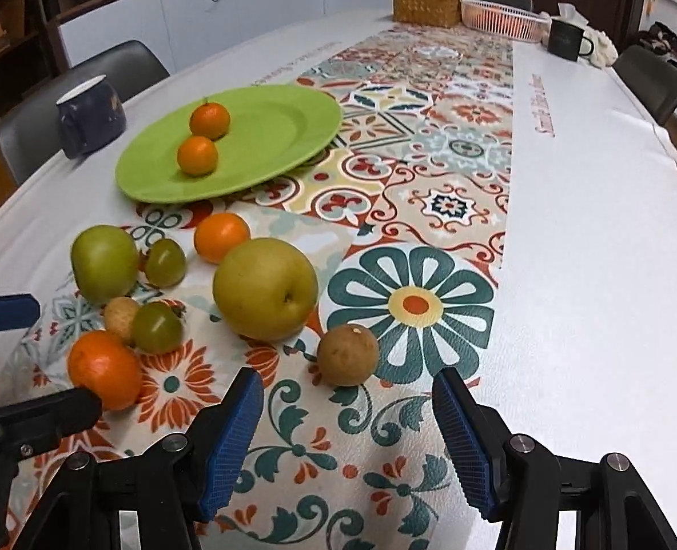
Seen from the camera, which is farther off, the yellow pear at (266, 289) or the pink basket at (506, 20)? the pink basket
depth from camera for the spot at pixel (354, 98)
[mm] 370 mm
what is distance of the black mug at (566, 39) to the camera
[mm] 562 mm
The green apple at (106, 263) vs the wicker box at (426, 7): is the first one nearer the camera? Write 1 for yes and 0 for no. 1
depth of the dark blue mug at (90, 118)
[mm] 324 mm
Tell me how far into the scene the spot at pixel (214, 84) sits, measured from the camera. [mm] 459 mm
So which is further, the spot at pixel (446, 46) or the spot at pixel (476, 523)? the spot at pixel (446, 46)
